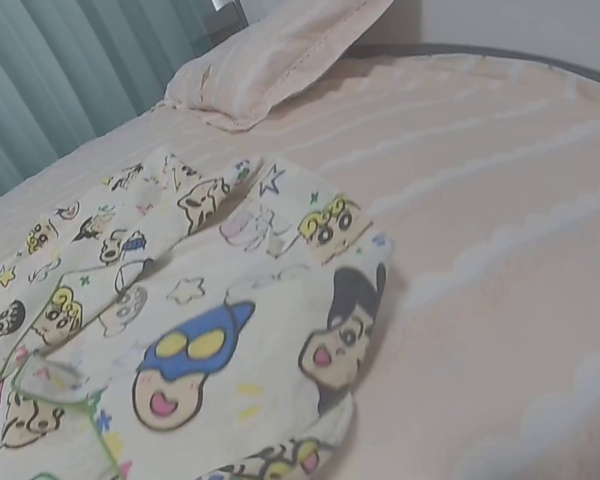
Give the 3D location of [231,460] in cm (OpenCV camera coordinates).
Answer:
(-1.7, 6.6, 8.7)

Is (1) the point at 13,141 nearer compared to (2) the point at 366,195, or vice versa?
(2) the point at 366,195

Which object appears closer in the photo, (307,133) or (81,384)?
(81,384)

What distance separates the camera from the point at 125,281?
20.0cm

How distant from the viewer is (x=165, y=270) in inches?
8.11

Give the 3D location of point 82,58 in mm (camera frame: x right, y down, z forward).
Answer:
(-821, -839, 1226)

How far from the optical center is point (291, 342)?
113 mm

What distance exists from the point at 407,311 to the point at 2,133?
5.567 feet

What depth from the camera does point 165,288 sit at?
189mm

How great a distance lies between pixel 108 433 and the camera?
3.65 inches

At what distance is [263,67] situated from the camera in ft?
1.637

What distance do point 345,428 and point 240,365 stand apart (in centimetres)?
4.1

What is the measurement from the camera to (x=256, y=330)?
115mm

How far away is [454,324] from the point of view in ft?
0.472

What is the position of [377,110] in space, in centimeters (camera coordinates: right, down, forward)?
(9.2, -14.6, 40.9)

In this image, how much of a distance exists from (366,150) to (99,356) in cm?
26.7

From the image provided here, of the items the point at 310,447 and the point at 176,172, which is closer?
the point at 310,447

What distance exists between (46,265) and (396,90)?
467 millimetres

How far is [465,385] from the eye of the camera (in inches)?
4.68

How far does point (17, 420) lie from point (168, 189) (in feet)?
0.761

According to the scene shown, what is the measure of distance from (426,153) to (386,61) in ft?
1.336

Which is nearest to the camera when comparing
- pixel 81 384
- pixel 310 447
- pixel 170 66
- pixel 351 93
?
pixel 310 447

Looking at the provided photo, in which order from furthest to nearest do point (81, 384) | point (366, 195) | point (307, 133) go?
point (307, 133) > point (366, 195) > point (81, 384)
